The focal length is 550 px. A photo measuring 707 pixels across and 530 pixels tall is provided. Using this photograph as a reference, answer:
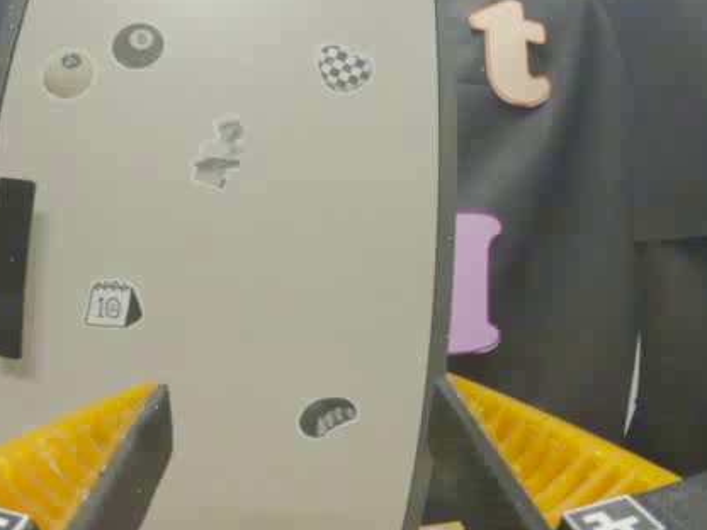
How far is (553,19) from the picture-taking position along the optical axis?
1074mm

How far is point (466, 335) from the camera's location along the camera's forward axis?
43.46 inches

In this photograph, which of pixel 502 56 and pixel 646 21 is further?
pixel 502 56

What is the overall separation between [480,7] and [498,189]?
0.46m

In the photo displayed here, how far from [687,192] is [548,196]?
1.190ft

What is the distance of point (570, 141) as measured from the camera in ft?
3.52

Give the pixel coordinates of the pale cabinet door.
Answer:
[267,303]

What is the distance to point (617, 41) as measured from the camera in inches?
36.12

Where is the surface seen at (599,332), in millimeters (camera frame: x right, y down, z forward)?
(493, 172, 1018)

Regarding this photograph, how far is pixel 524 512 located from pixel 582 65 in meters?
1.20

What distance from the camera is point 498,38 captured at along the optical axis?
3.468ft

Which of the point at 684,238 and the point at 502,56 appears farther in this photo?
the point at 502,56

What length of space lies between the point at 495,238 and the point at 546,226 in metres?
0.12

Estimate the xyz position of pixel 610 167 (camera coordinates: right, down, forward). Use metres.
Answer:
(0.524, -0.200, 1.000)

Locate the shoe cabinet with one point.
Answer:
(233,235)

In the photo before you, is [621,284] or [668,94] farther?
[621,284]

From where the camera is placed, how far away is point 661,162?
2.734 ft

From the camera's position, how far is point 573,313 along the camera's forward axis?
106.7 centimetres

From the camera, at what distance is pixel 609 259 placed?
100.9 centimetres
